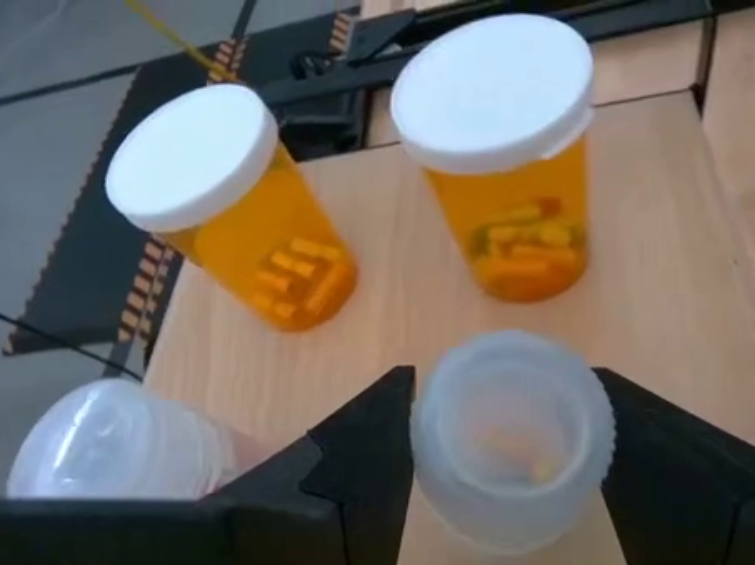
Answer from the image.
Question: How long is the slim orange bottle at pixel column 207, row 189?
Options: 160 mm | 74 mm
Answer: 74 mm

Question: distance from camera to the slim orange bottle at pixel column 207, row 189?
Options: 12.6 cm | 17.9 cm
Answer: 12.6 cm

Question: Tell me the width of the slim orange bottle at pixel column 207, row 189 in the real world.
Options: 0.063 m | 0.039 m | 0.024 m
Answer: 0.039 m

